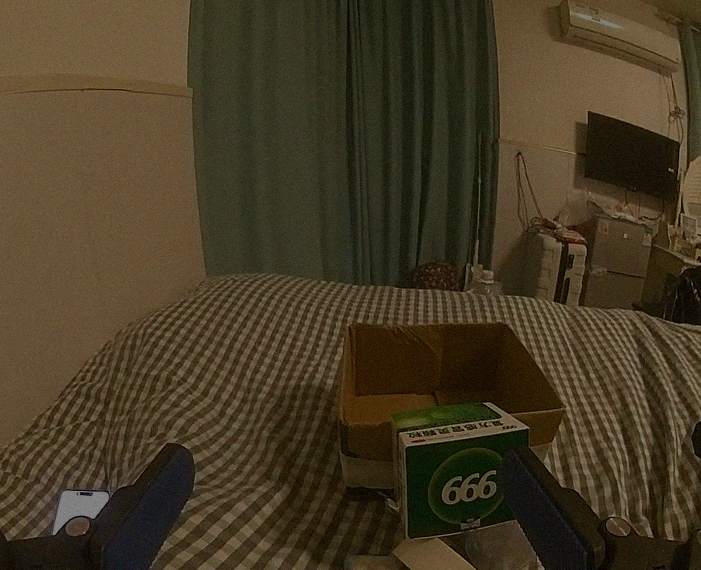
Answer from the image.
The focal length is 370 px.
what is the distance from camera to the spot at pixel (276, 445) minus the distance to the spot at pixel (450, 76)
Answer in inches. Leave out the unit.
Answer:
-66.3
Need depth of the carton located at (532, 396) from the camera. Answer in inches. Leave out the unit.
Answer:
14.1
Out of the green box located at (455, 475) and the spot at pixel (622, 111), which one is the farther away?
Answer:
spot at pixel (622, 111)
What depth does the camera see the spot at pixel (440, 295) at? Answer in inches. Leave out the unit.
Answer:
29.2
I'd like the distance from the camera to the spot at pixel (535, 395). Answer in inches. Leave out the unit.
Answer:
13.9
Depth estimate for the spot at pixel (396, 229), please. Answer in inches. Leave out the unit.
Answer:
94.3
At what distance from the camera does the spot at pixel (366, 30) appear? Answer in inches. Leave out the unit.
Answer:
80.3
